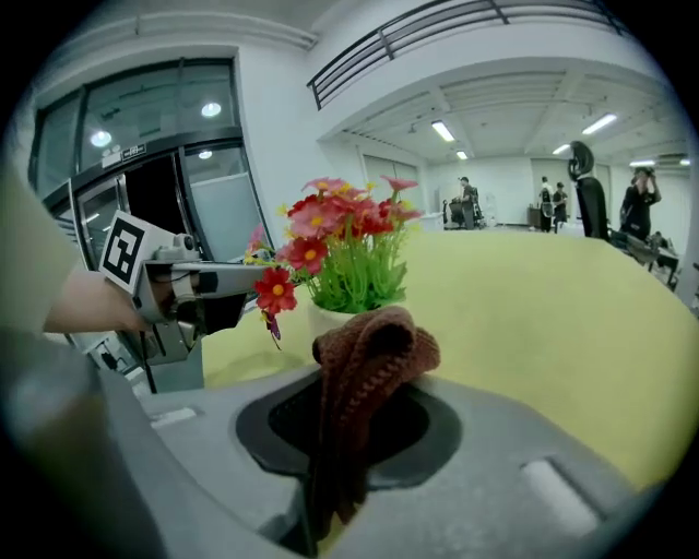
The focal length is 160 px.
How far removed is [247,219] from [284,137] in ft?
4.612

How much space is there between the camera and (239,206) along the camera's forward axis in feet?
6.712

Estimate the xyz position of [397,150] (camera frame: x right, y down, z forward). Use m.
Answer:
(1.300, -3.793, 3.884)

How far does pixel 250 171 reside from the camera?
197.7 cm

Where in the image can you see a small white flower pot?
[320,320]

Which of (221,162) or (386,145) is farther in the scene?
(386,145)

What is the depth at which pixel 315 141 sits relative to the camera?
227.9 centimetres

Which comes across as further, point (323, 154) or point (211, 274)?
point (323, 154)

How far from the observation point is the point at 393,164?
4.108m

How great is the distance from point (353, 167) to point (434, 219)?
2.464 metres

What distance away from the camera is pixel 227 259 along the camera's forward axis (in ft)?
6.764

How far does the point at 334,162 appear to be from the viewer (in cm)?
265.0

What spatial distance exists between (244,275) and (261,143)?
276.4 centimetres

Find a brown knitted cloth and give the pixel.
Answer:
(365, 360)

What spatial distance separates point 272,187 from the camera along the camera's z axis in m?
2.015

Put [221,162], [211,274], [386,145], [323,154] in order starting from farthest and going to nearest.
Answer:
1. [386,145]
2. [323,154]
3. [221,162]
4. [211,274]

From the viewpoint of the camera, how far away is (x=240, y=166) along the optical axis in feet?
6.416

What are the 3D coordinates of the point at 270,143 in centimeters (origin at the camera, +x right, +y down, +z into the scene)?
(-116.9, -200.7, 181.8)

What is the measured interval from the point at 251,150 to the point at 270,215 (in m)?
0.983
